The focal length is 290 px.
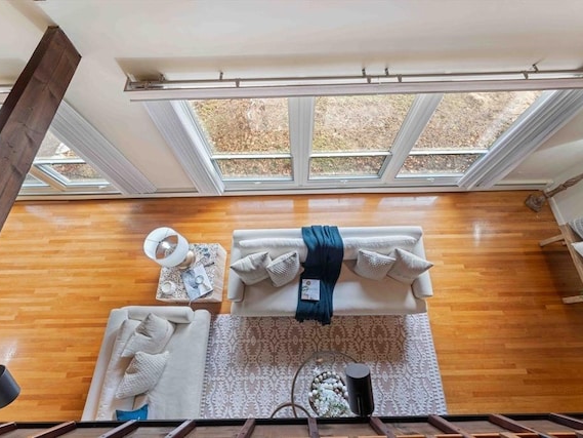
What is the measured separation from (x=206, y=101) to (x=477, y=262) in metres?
2.95

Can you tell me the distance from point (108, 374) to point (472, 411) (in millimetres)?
2772

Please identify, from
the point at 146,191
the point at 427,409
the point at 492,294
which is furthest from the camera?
the point at 146,191

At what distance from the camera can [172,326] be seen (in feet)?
7.60

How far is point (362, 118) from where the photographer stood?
2.45 m

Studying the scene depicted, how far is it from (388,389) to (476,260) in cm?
156

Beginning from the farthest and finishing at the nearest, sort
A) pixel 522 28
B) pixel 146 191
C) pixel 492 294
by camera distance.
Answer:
pixel 146 191
pixel 492 294
pixel 522 28

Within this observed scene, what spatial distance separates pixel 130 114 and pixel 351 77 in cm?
166

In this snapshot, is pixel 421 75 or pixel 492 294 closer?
pixel 421 75

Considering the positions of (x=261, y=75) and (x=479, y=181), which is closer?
(x=261, y=75)

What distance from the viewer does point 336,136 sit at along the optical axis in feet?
8.71

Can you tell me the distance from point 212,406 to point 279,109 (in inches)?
94.8

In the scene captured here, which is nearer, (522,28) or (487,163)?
(522,28)

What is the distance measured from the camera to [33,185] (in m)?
3.34

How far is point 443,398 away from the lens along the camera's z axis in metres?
2.30

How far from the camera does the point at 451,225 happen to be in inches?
123

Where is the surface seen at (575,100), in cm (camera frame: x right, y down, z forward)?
(204, -86, 206)

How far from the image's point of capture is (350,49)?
174cm

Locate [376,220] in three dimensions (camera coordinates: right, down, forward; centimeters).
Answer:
(94, 1, 318)

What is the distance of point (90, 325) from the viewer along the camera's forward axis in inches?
109

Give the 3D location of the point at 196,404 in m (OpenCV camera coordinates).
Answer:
(-0.67, 1.32, 2.07)

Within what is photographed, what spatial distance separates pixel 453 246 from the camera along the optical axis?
2.99m

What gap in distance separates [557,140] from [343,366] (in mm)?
2707
